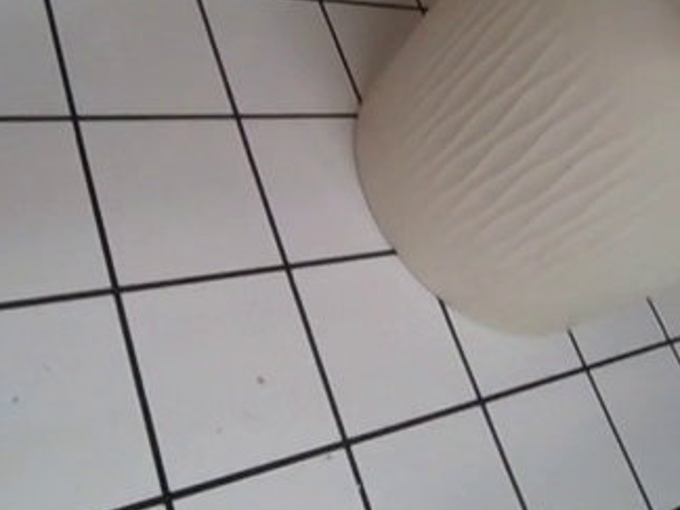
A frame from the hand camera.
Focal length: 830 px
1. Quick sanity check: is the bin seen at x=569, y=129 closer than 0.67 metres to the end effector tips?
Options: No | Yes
Yes
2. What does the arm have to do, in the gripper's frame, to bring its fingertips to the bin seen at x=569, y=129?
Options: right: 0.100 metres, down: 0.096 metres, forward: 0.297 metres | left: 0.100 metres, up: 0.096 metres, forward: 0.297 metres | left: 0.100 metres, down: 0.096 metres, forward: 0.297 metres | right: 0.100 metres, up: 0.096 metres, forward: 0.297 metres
right: 0.100 metres, down: 0.096 metres, forward: 0.297 metres
